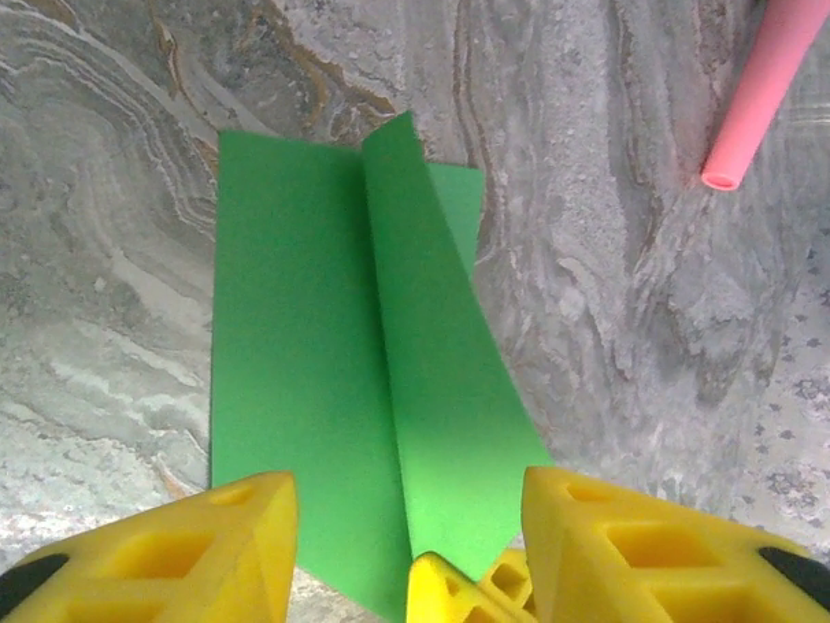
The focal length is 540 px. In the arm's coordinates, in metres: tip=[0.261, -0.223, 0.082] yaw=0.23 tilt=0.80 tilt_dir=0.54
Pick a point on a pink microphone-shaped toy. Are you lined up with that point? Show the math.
Pink microphone-shaped toy: pixel (797, 0)
Where the gripper would land if lowered straight down: (223, 387)
Error right in the picture ≈ 0.360 m
Error up in the picture ≈ 0.155 m
Picture right, in the arm's axes = (cos(yaw), sin(yaw)) = (cos(0.23), sin(0.23)) = (0.974, 0.228)
Picture up, in the arm's axes = (-sin(yaw), cos(yaw)) = (-0.228, 0.974)
Move = error right * picture right + error up * picture up = 0.360 * (0.974, 0.228) + 0.155 * (-0.228, 0.974) = (0.315, 0.233) m
Goal = tip + move = (0.261, -0.223) + (0.315, 0.233) = (0.576, 0.010) m
Distance to move = sqrt(0.315^2 + 0.233^2) = 0.392 m
Lined up (within 0.02 m)? 0.392 >= 0.02, so no
